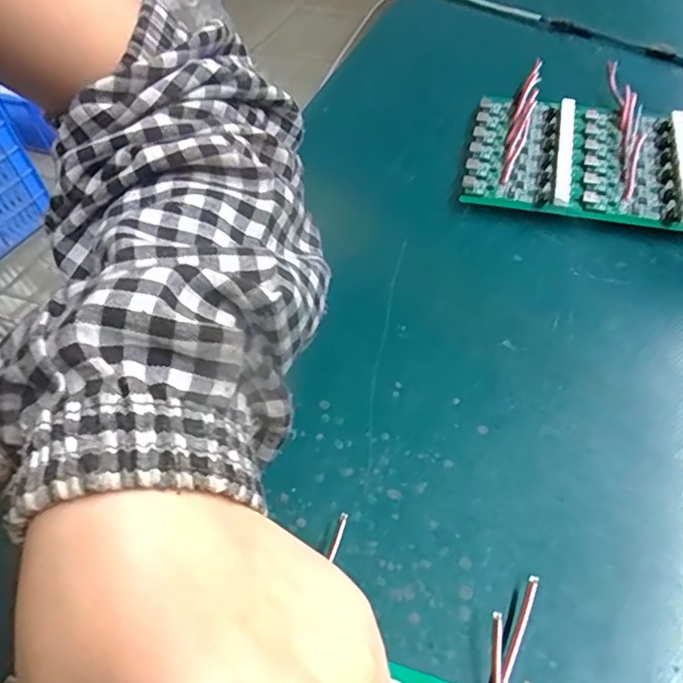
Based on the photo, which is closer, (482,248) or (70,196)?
(70,196)

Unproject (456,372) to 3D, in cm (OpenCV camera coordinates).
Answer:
(5.1, 1.4, 25.8)

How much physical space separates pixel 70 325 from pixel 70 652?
0.079 metres

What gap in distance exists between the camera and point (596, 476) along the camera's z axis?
8.72 inches

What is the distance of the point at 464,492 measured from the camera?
0.726 ft

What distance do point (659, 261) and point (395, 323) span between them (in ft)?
0.461

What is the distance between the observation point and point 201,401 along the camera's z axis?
161 millimetres

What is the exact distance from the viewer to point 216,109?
25.0 cm

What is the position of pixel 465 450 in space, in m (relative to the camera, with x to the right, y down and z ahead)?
(0.050, 0.044, 0.231)

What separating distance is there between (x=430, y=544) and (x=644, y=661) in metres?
0.075

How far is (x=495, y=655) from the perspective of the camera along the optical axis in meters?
0.177

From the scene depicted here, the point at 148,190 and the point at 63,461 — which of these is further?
the point at 148,190

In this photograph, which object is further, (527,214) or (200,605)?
(527,214)

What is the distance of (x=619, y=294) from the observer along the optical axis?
0.278 metres

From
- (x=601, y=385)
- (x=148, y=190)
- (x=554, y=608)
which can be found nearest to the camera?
(x=554, y=608)

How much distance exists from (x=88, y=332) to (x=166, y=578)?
6.8 centimetres

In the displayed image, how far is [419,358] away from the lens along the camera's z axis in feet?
0.864

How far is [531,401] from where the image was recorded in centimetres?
24.4

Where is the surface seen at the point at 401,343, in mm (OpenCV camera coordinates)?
(28, 1, 270)

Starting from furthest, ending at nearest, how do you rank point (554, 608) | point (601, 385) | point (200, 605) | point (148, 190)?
1. point (601, 385)
2. point (148, 190)
3. point (554, 608)
4. point (200, 605)

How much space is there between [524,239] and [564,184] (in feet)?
0.127

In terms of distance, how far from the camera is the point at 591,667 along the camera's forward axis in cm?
18.1

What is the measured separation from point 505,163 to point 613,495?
0.193m
